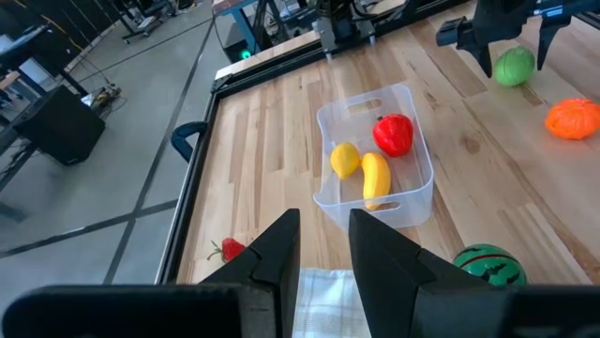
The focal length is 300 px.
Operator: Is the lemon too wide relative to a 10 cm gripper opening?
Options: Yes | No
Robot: No
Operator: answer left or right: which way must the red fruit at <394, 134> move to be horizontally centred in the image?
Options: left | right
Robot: left
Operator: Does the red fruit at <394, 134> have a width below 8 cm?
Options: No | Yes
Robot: Yes
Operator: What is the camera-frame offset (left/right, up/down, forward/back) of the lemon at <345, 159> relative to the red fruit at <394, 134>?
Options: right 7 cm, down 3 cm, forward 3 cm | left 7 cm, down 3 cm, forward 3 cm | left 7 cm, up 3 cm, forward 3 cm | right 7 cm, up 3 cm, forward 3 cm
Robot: left 7 cm, down 3 cm, forward 3 cm
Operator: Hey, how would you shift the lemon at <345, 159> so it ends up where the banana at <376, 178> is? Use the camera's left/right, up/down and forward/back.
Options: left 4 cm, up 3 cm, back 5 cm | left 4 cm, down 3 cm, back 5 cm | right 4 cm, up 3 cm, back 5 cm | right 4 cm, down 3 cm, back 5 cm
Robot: right 4 cm, down 3 cm, back 5 cm
